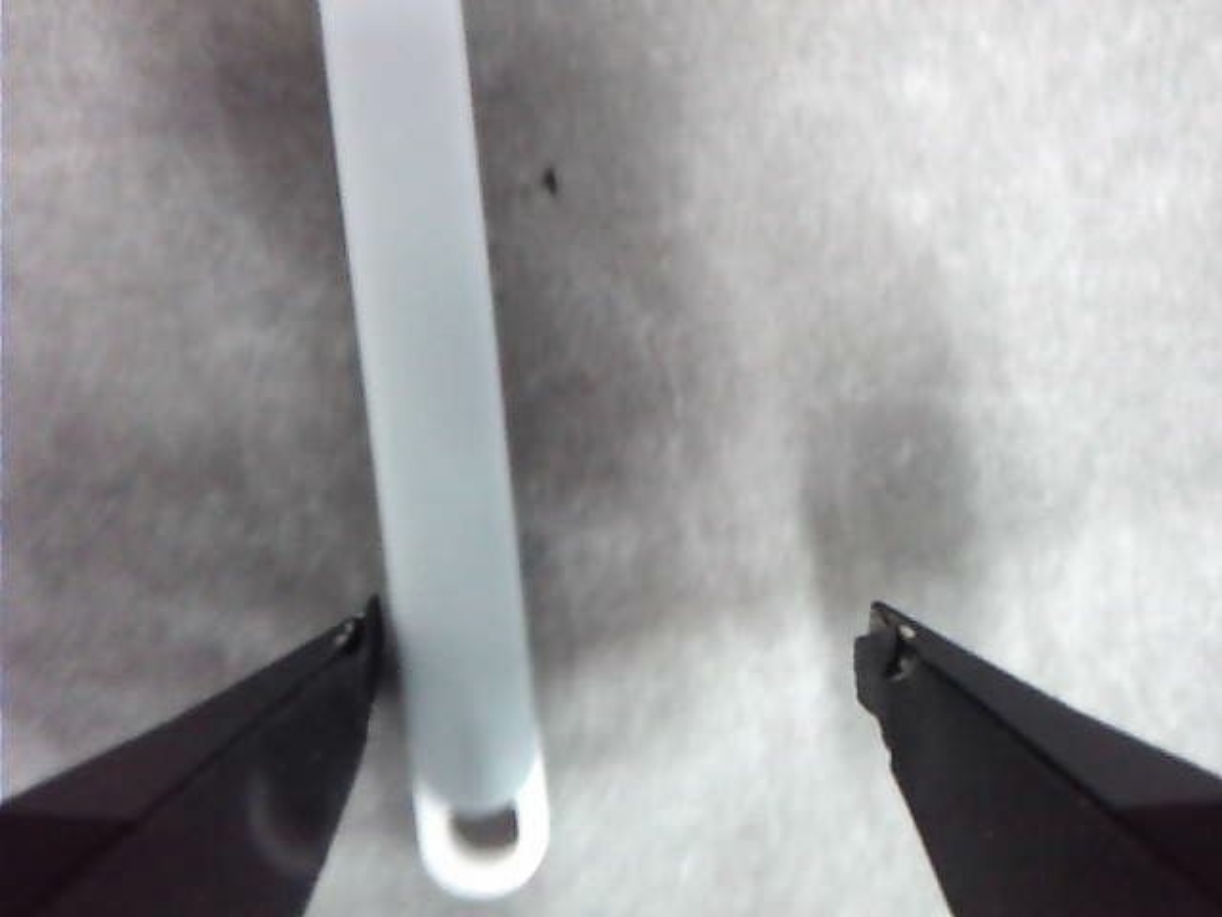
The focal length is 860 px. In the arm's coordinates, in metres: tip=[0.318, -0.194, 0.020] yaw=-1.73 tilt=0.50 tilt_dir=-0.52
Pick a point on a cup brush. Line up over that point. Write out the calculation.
Cup brush: pixel (430, 480)
Where the gripper would land: (614, 629)
Offset right in the picture ≈ -0.030 m
Offset up in the picture ≈ 0.023 m
Picture right, in the arm's axes = (cos(yaw), sin(yaw)) = (cos(-1.73), sin(-1.73)) = (-0.159, -0.987)
Picture up, in the arm's axes = (-sin(yaw), cos(yaw)) = (0.987, -0.159)
Move = offset right × picture right + offset up × picture up = -0.030 × (-0.159, -0.987) + 0.023 × (0.987, -0.159) = (0.027, 0.026) m
Target = tip + move = (0.318, -0.194) + (0.027, 0.026) = (0.345, -0.168) m
Distance to move = √(0.027² + 0.026²) = 0.037 m
Lined up to begin with (within 0.02 m)? 0.037 ≥ 0.02, so no
